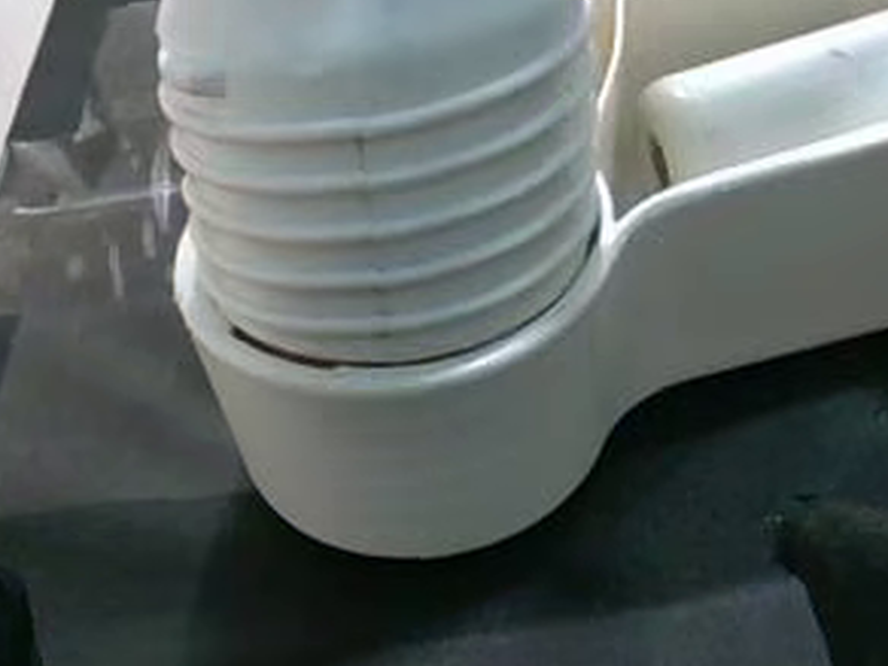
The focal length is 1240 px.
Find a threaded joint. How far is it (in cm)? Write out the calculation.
Pixel: (387, 211)
Opposite edges: (159, 41), (588, 20)
Span in the image = sqrt((588 - 159)^2 + (41 - 20)^2) = 430 px
Real span: about 5.8 cm
Depth = focal length * real span / span in the image = 1240 * 5.8 / 430 = 16.7 cm
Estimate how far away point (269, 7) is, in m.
0.156
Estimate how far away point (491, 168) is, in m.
0.165
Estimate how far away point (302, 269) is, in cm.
17.7
